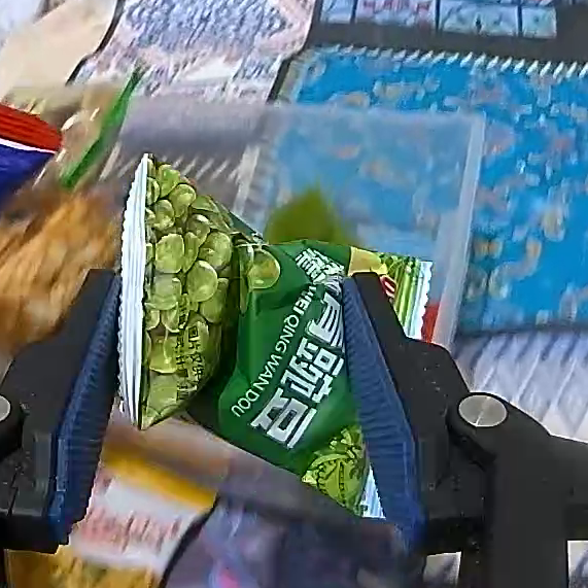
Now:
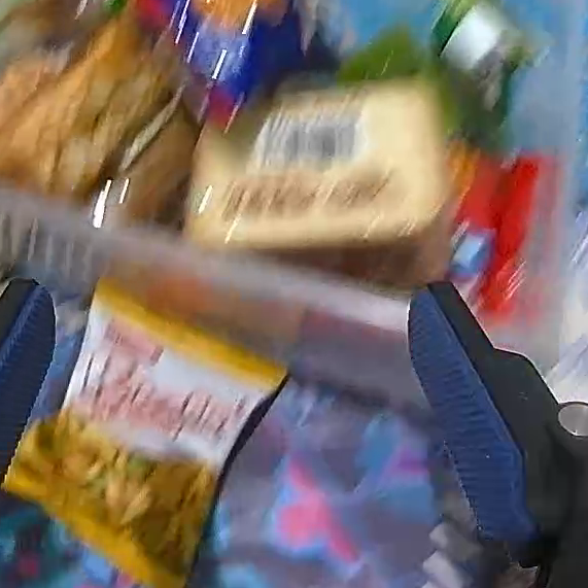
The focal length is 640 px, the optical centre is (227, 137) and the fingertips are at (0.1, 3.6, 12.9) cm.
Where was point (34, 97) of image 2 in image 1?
[0, 258]
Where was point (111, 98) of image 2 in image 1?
[64, 263]
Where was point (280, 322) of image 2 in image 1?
[210, 456]
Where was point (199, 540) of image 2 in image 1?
out of view
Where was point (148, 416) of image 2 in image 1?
[99, 533]
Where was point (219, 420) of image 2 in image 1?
[158, 536]
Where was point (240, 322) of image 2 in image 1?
[177, 456]
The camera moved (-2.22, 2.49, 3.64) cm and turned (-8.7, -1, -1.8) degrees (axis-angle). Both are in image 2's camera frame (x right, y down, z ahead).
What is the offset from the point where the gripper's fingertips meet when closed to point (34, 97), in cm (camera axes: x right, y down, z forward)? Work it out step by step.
Same point in image 1: (0, 258)
Lens distortion: too large to triangulate
Depth ~ 25.0 cm
Right of the camera ~ -7.8 cm
Down from the camera ~ -1.6 cm
Offset = (right, down, depth) - fingertips = (-7.8, -1.6, 25.0) - (0.1, 3.6, 12.9) = (-7.9, -5.2, 12.1) cm
Would closing now pinch that exact spot? no
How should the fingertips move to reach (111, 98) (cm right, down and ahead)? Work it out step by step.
Same point in image 1: (64, 263)
Lens distortion: too large to triangulate
Depth ~ 22.5 cm
Right of the camera = (x - centre x) * depth / focal length = (111 - 227) * 22.5 / 640 = -4.1 cm
Down from the camera = (y - centre y) * depth / focal length = (98 - 137) * 22.5 / 640 = -1.4 cm
Offset = (right, down, depth) - fingertips = (-4.1, -1.4, 22.5) - (0.1, 3.6, 12.9) = (-4.2, -5.0, 9.6) cm
Would closing now pinch that exact spot? no
